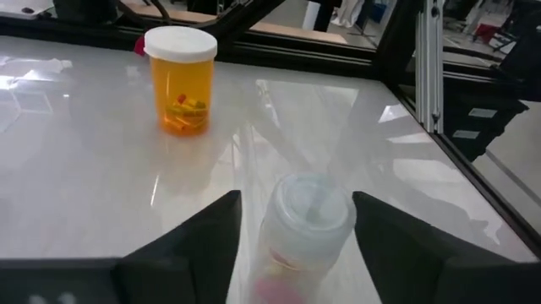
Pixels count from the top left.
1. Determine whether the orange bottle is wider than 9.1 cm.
no
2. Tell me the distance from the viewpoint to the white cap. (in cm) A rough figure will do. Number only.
11
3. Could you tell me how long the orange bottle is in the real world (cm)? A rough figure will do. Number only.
8
